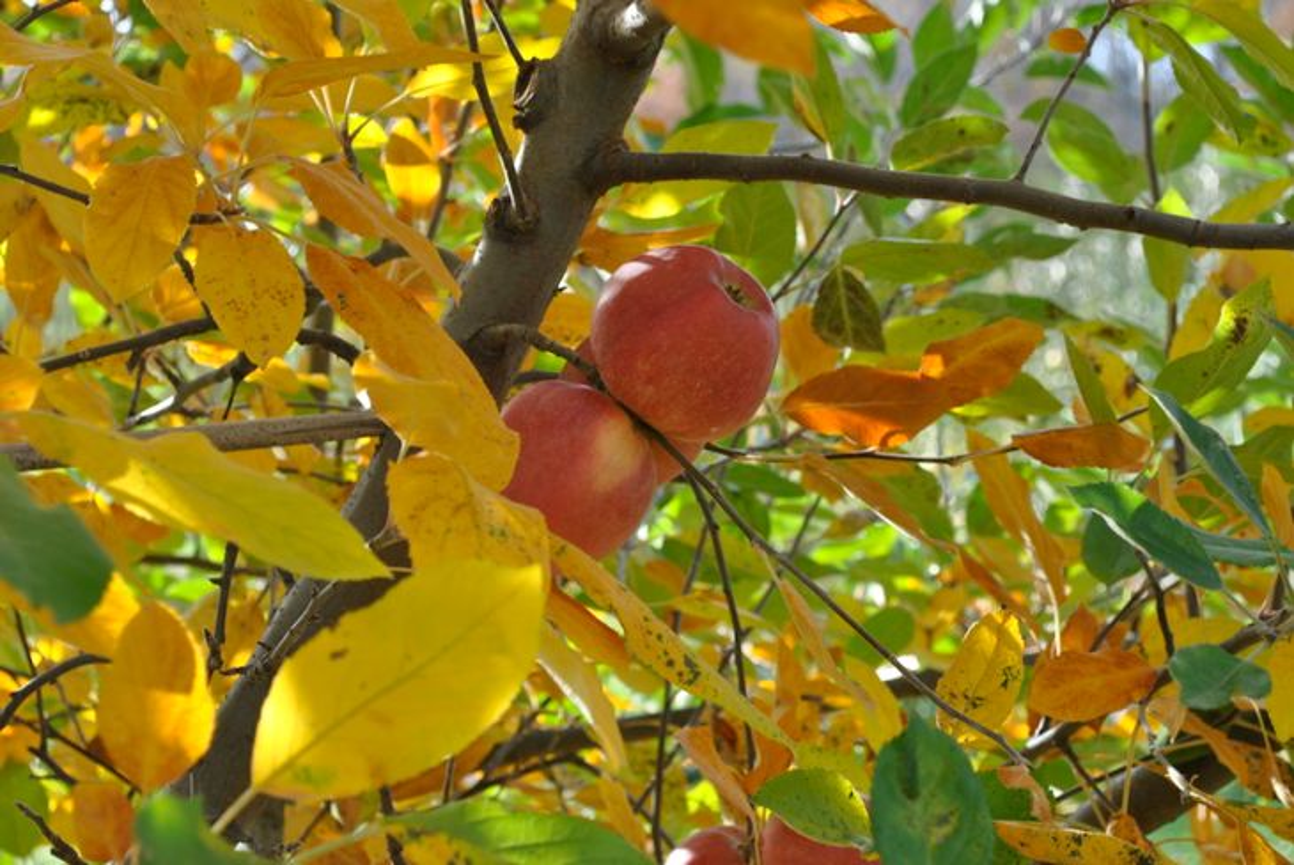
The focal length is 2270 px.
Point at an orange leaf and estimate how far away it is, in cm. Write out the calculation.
Position in the image: (913, 392)
Edges: (800, 422), (1041, 339)
Span in the image = sqrt((1041 - 800)**2 + (422 - 339)**2) = 255 px
Actual span ~ 9.9 cm
Depth = focal length * actual span / span in the image = 2270 * 9.9 / 255 = 88.1 cm
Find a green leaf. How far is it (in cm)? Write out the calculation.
Position in the image: (1216, 459)
Edges: (1153, 389), (1273, 541)
Span in the image = sqrt((1273 - 1153)**2 + (541 - 389)**2) = 194 px
Actual span ~ 6.5 cm
Depth = focal length * actual span / span in the image = 2270 * 6.5 / 194 = 76.1 cm
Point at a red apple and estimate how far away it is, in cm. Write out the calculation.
Position in the image: (686, 341)
Edges: (633, 259), (740, 428)
Span in the image = sqrt((740 - 633)**2 + (428 - 259)**2) = 200 px
Actual span ~ 7.4 cm
Depth = focal length * actual span / span in the image = 2270 * 7.4 / 200 = 84.0 cm
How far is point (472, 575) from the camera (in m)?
0.551
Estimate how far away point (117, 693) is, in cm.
59.1
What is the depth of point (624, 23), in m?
0.802
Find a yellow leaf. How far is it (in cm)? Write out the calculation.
Position in the image: (210, 495)
Edges: (18, 420), (383, 566)
Span in the image = sqrt((383 - 18)**2 + (566 - 420)**2) = 393 px
Actual span ~ 9.8 cm
Depth = focal length * actual span / span in the image = 2270 * 9.8 / 393 = 56.6 cm
